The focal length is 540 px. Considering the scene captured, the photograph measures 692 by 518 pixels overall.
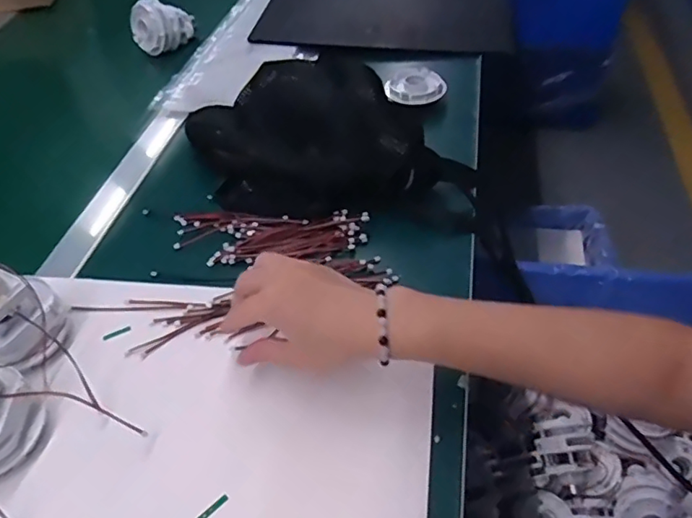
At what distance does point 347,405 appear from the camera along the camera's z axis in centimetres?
36.5

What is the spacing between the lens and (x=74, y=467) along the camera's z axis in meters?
0.347

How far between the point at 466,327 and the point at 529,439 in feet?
1.288

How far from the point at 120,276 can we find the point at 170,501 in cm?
21.4

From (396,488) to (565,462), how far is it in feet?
1.236

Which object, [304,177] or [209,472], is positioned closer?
[209,472]

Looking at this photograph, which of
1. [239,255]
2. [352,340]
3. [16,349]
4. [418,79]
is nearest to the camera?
[352,340]

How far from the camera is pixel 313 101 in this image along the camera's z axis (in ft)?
1.710

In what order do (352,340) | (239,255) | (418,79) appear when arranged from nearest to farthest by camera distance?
(352,340), (239,255), (418,79)

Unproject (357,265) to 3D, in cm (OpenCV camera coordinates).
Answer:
(1.0, 0.6, 46.0)

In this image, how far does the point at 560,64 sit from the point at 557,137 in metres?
0.259

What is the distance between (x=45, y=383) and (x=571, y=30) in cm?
168.7

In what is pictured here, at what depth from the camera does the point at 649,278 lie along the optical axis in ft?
2.183

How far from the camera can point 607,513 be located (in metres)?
0.632

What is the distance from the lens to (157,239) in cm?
50.8

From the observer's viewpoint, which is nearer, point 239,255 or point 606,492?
point 239,255

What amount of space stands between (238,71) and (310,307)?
46.2 cm

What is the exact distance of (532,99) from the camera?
1.754 meters

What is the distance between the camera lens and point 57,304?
16.45 inches

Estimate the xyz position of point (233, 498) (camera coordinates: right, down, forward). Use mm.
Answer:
(-70, 150, 337)

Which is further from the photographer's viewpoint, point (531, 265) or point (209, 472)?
point (531, 265)

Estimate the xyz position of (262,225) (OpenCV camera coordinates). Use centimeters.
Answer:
(-7.6, -3.1, 49.8)

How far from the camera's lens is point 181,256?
1.599ft
